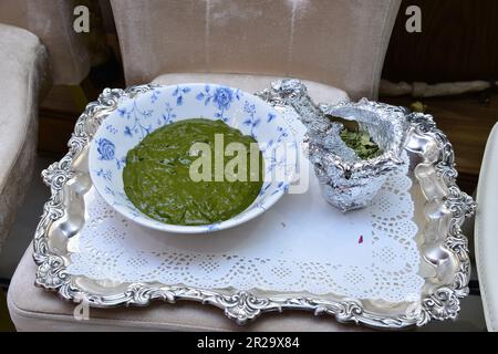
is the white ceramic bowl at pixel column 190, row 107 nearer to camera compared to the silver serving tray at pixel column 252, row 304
No.
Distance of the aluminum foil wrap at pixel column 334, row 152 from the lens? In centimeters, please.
85.0 cm or so.
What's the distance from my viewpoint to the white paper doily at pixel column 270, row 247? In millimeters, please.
That's 862 mm.
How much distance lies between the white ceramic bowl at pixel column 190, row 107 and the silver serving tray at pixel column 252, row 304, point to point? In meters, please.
It's about 0.250 m.
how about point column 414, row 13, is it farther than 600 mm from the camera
Yes.
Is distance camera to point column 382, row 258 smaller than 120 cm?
Yes.
